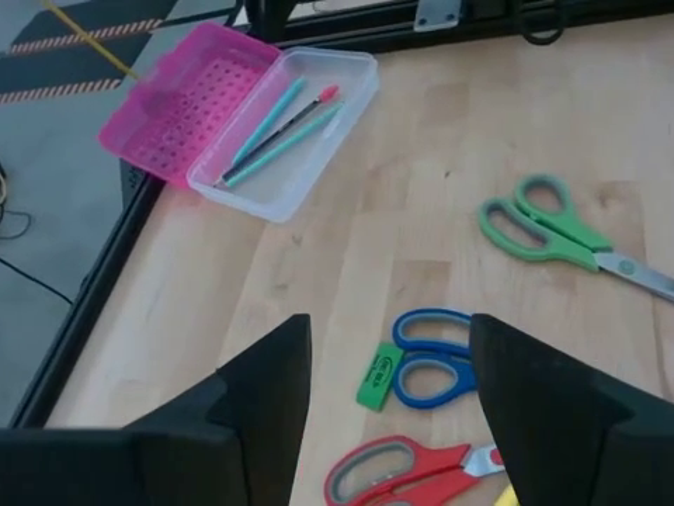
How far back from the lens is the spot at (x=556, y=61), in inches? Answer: 17.4
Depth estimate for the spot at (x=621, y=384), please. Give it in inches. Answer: 2.7
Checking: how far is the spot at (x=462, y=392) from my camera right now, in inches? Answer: 12.1
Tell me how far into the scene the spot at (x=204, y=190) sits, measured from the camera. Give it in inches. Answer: 18.3
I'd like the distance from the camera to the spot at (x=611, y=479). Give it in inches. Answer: 2.2
